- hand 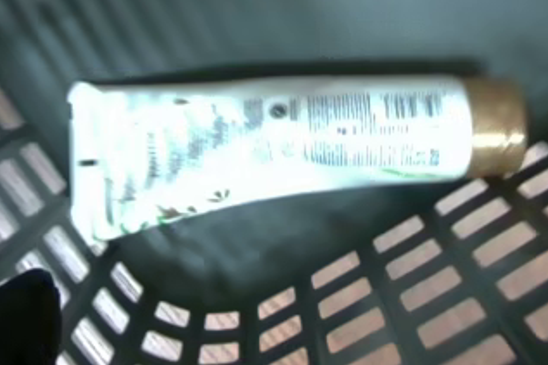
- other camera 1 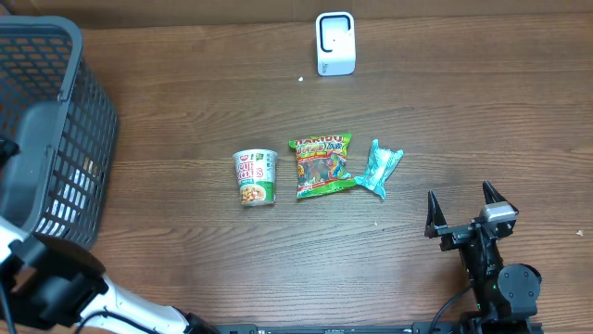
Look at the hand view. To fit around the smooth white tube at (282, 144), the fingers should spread 7cm.
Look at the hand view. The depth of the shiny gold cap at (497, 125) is 25cm.
